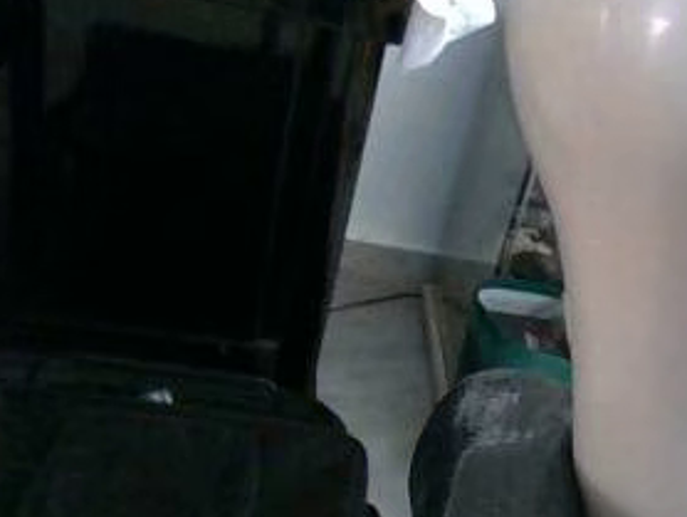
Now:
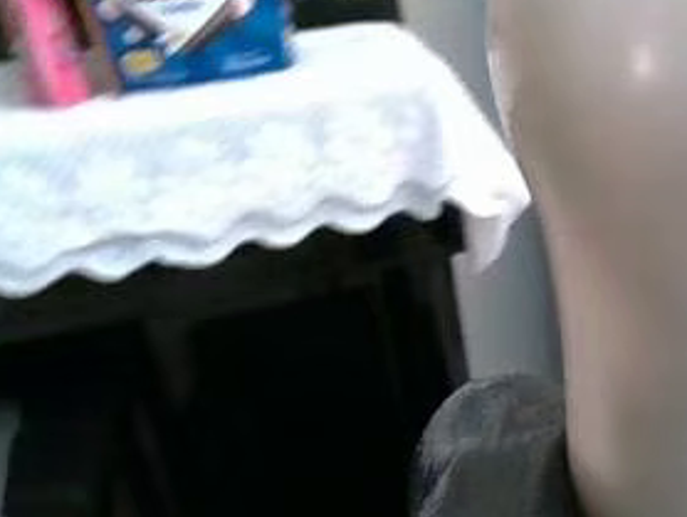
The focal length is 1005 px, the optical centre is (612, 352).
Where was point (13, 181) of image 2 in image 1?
out of view
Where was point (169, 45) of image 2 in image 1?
out of view
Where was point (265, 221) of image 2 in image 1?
out of view
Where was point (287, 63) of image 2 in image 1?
out of view
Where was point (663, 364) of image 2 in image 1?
moved
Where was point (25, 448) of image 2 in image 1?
out of view
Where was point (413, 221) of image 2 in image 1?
out of view
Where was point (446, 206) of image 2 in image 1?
out of view
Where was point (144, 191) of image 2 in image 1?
out of view
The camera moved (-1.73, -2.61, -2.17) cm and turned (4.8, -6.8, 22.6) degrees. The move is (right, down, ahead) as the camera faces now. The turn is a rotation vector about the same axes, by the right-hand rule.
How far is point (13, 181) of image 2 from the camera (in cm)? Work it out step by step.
In image 1: out of view, so can't triangulate
Depth: about 68.7 cm
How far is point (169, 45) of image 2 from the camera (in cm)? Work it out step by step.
In image 1: out of view, so can't triangulate
Depth: about 75.3 cm
